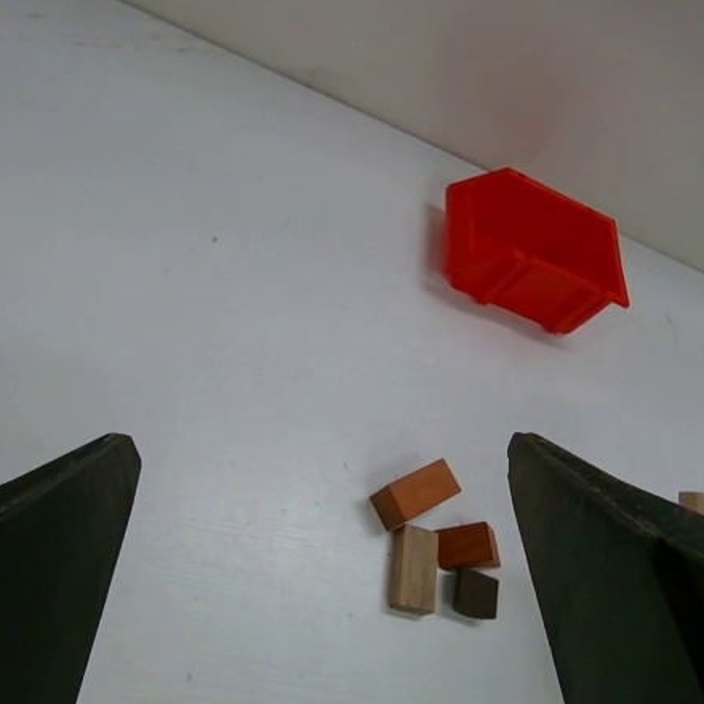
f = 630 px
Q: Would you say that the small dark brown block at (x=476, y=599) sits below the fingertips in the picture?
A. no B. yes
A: B
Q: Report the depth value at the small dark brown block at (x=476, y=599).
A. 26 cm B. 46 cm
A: B
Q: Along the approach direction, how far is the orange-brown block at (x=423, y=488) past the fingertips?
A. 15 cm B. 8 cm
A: A
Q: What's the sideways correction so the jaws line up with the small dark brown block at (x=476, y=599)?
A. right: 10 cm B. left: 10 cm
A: A
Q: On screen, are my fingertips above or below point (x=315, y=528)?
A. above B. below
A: A
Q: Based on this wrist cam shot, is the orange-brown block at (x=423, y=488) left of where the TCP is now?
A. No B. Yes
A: A
